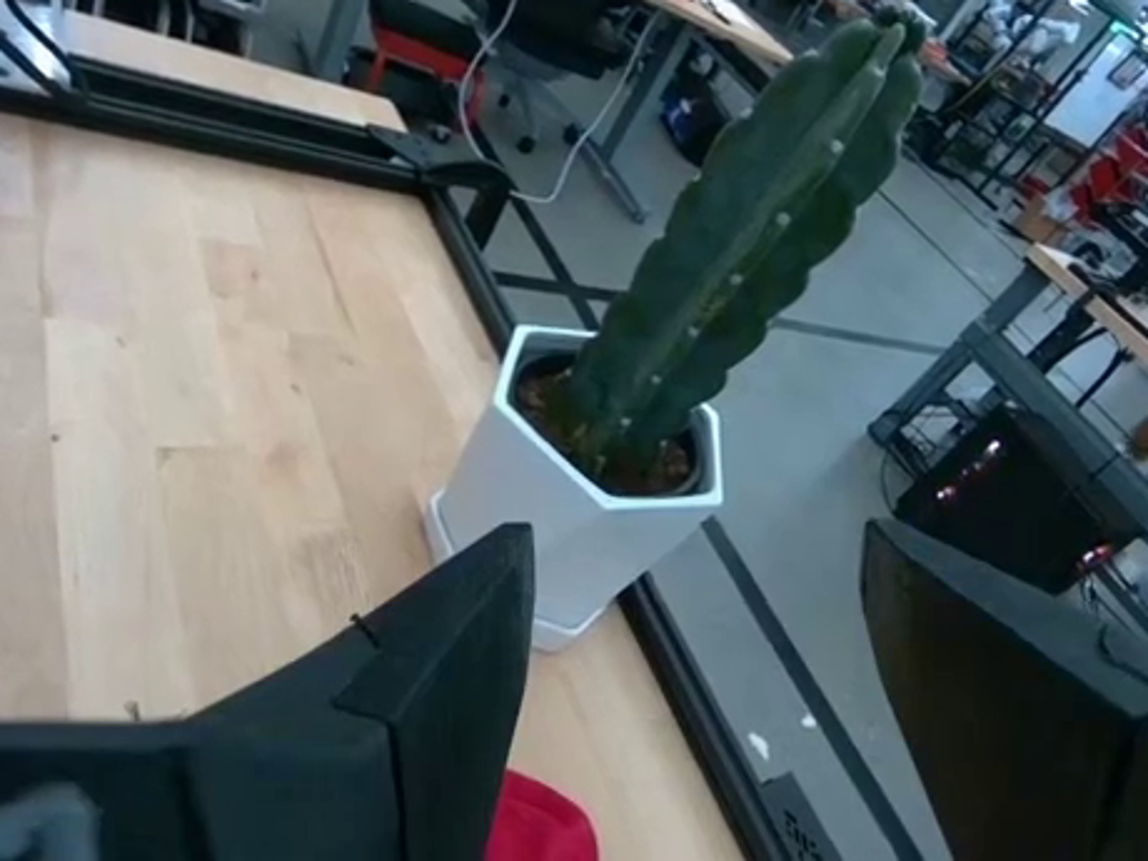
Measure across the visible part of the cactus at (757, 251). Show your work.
Physical span ~ 6.7 cm
Edge pixels: (679, 198), (805, 284)
Apparent span = sqrt((805 - 679)**2 + (284 - 198)**2) = 153 px
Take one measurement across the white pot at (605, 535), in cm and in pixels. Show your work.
Physical span ~ 11.7 cm
Edge pixels: (472, 435), (666, 553)
Apparent span = sqrt((666 - 472)**2 + (553 - 435)**2) = 227 px
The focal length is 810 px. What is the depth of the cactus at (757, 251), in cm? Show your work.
Depth = focal length * physical span / apparent span = 810 * 6.7 / 153 = 35.5 cm
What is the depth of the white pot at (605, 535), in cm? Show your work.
Depth = focal length * physical span / apparent span = 810 * 11.7 / 227 = 41.7 cm
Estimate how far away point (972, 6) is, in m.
4.856
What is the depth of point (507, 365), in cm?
41.2
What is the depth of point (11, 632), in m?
0.338
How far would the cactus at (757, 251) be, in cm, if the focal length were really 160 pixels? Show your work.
Depth = focal length * physical span / apparent span = 160 * 6.7 / 153 = 7.0 cm
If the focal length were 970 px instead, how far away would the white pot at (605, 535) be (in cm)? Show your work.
Depth = focal length * physical span / apparent span = 970 * 11.7 / 227 = 50.0 cm
